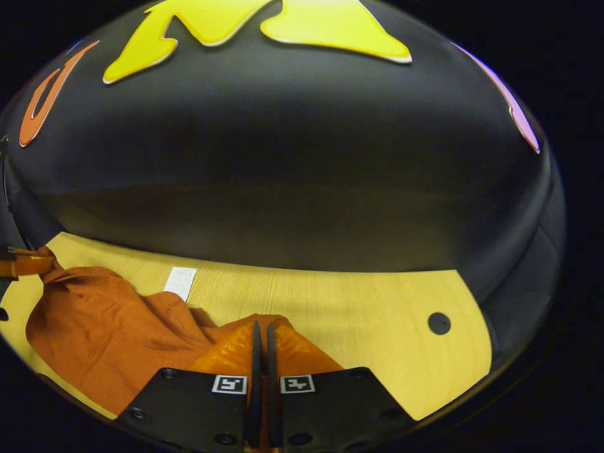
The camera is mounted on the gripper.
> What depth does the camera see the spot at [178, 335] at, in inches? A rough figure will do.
Around 7 inches.
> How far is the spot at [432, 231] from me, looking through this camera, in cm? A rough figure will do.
Around 28 centimeters.
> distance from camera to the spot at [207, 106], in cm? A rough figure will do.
Around 15 centimeters.
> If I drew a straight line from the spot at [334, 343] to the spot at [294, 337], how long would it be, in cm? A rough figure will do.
Around 16 centimeters.
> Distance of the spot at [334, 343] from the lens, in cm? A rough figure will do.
Around 23 centimeters.
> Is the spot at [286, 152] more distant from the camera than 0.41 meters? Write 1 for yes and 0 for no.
0
